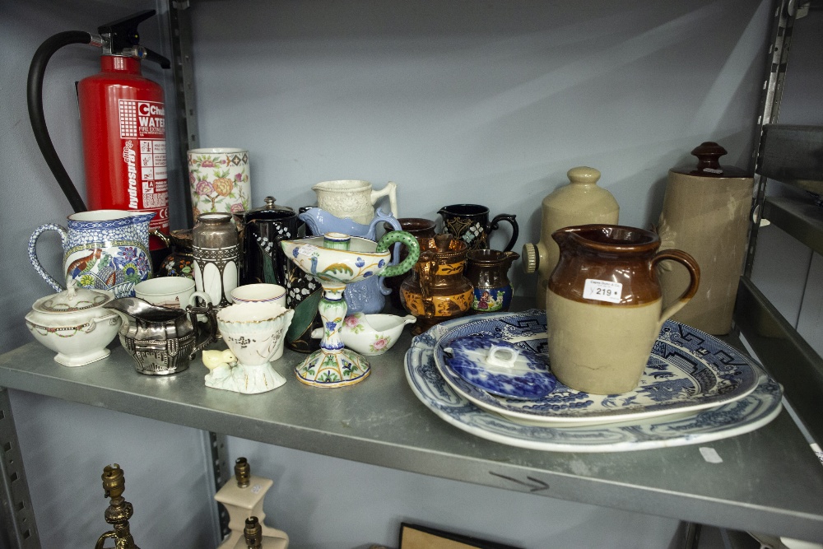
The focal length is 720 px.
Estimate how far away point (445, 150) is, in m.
1.32
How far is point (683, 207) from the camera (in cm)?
110.5
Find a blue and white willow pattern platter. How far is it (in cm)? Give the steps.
Location: (586, 435)
Edge pixels: (411, 389), (767, 422)
Size in pixels = sqrt((767 - 411)^2 + (422 - 389)^2) = 358 px
Real size ≈ 42.9 cm
Depth = focal length * real size / size in pixels = 720 * 42.9 / 358 = 86.3 cm
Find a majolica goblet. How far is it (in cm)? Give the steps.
Location: (332, 308)
Edge pixels: (323, 385), (355, 237)
Size in pixels = sqrt((355 - 323)^2 + (385 - 237)^2) = 151 px
Real size ≈ 21.4 cm
Depth = focal length * real size / size in pixels = 720 * 21.4 / 151 = 102.0 cm
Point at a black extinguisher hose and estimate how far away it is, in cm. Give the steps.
Location: (38, 109)
Edge pixels: (48, 39), (74, 210)
Size in pixels = sqrt((74 - 48)^2 + (210 - 39)^2) = 173 px
Real size ≈ 26.7 cm
Depth = focal length * real size / size in pixels = 720 * 26.7 / 173 = 111.1 cm
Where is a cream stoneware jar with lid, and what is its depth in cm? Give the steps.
Location: (565, 216)
Edge pixels: (537, 306), (598, 171)
Size in pixels = sqrt((598 - 537)^2 + (306 - 171)^2) = 148 px
Real size ≈ 23.7 cm
Depth = focal length * real size / size in pixels = 720 * 23.7 / 148 = 115.3 cm
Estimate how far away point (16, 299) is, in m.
1.16
